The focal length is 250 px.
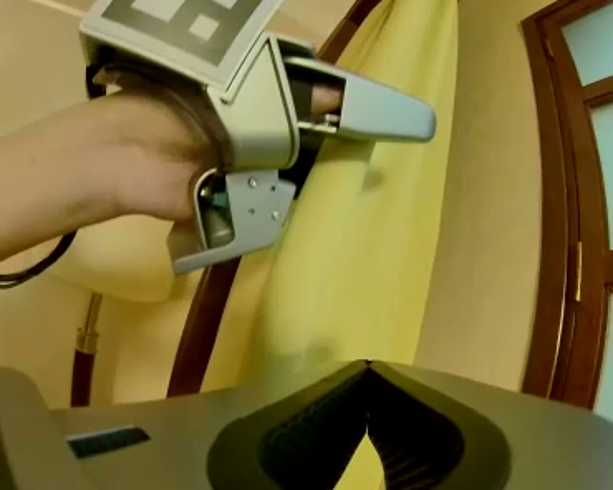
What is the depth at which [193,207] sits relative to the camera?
5.34 inches

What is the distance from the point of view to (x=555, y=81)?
0.215m

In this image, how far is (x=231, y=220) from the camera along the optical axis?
0.136 m

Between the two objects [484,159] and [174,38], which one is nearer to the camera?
[174,38]

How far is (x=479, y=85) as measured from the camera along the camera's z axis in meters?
0.358

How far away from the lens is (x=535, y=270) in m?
0.202

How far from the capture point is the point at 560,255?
18.1cm

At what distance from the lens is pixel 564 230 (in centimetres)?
18.3

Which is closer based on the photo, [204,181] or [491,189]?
[204,181]

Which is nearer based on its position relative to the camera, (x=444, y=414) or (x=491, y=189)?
(x=444, y=414)

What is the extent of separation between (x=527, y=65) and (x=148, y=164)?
0.561 meters

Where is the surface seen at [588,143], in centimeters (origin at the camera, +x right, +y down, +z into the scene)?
(33.9, -12.6, 16.7)

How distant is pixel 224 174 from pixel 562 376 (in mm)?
329

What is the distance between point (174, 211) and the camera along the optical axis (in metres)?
0.141

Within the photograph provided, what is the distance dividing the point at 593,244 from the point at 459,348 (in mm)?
199

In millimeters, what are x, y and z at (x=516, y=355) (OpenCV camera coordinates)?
(214, 125, 194)

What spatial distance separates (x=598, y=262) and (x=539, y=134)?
0.666 ft
